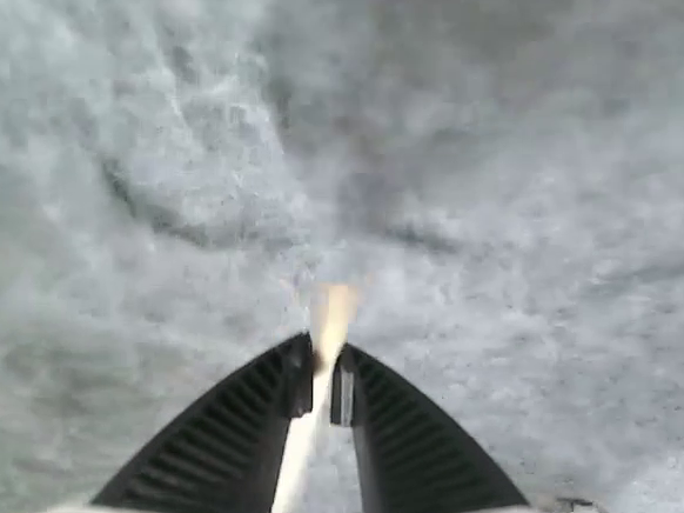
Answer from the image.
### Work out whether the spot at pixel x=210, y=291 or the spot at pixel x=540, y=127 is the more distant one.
spot at pixel x=210, y=291

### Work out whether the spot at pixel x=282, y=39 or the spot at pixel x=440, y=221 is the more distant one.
spot at pixel x=440, y=221

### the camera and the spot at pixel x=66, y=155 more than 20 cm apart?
No

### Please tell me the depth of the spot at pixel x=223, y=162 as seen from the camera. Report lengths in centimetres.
13.8

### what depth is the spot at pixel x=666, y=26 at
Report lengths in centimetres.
12.6

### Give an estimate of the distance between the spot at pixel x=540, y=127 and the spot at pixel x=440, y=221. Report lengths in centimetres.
3.6

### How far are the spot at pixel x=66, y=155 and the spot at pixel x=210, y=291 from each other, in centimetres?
5.3

